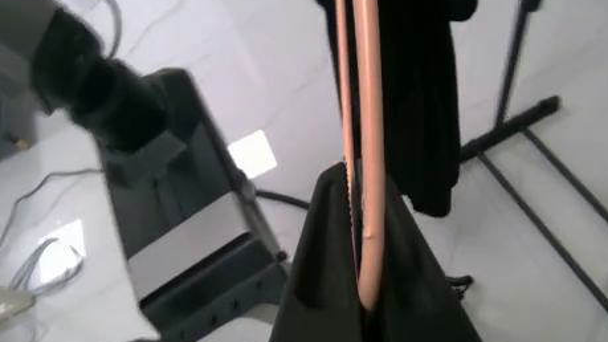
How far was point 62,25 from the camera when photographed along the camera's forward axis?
368 millimetres

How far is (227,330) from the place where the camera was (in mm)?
385

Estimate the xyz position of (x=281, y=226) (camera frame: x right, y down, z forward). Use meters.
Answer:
(-0.066, 0.162, 1.253)

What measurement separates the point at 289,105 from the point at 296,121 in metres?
0.073

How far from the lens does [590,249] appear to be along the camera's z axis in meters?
1.002

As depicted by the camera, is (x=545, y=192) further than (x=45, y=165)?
No

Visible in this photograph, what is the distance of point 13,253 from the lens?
4.830 ft

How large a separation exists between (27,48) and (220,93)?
1236 mm

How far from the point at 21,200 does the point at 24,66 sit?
4.835 ft

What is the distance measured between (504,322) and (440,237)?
0.251m

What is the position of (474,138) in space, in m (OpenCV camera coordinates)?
(0.489, -0.092, 1.216)

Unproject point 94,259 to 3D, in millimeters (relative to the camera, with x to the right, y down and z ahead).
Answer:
(-662, 280, 1356)

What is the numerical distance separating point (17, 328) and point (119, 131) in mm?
1243

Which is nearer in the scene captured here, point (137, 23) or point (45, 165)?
point (45, 165)

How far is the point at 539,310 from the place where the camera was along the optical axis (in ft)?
3.184

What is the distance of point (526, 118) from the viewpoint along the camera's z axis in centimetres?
117.9

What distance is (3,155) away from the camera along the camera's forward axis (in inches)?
67.68

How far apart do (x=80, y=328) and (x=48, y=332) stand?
0.116 metres

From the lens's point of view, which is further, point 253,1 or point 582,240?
point 253,1

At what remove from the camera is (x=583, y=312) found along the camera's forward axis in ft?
3.099

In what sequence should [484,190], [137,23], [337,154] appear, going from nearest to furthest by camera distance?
[484,190]
[337,154]
[137,23]

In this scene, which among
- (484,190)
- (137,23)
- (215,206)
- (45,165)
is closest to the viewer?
(215,206)

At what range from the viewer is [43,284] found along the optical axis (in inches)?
54.17
